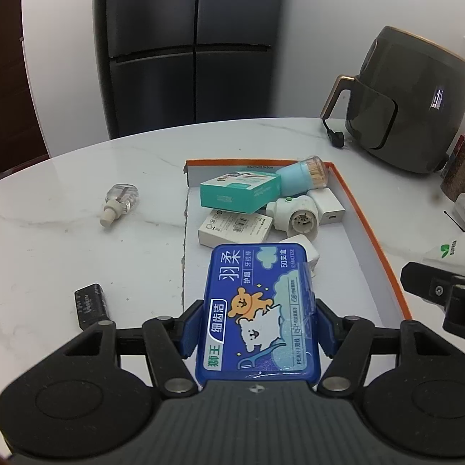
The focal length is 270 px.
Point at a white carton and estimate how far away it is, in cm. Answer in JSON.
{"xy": [235, 229], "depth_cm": 31.1}
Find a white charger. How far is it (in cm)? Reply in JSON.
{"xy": [326, 209], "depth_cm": 35.4}
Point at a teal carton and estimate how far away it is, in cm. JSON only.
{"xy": [240, 193], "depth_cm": 29.1}
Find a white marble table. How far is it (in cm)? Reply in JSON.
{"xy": [45, 233], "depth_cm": 31.0}
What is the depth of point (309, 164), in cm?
36.1
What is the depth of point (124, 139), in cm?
49.1
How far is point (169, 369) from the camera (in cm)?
6.6
